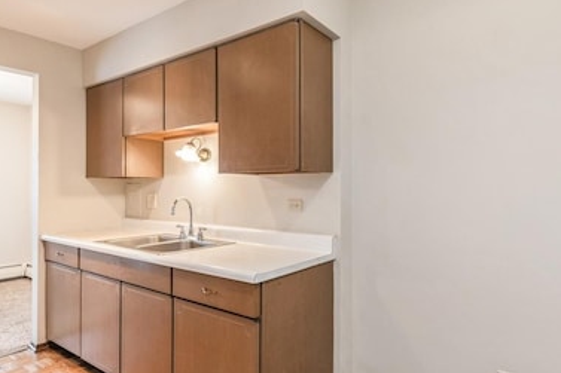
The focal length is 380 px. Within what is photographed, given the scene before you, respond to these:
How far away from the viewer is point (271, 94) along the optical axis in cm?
205

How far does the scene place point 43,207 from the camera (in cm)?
321

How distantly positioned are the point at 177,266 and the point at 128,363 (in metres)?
0.81

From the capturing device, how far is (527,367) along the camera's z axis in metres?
1.66

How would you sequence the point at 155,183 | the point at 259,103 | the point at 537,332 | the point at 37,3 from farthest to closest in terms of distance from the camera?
the point at 155,183, the point at 37,3, the point at 259,103, the point at 537,332

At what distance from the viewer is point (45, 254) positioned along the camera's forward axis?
10.5 ft

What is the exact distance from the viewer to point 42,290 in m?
3.20

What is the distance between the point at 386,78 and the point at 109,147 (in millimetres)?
2258

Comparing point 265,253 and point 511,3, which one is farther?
point 265,253

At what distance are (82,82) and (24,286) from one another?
312 cm

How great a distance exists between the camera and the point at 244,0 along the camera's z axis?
83.8 inches

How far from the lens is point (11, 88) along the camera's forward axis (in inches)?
180

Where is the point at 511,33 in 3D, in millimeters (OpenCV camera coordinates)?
(1088, -720, 1685)

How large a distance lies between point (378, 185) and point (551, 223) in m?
0.86

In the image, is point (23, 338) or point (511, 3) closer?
point (511, 3)

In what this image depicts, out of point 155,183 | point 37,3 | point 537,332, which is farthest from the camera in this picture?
point 155,183

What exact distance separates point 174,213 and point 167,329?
1228 mm

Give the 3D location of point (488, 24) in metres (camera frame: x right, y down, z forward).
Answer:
(1.01, -0.79, 1.75)

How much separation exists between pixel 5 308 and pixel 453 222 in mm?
4497

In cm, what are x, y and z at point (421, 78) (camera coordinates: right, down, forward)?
(76, -58, 196)

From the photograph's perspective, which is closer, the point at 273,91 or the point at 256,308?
the point at 256,308

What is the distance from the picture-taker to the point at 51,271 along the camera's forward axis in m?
3.14

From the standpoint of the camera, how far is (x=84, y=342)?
9.16 feet
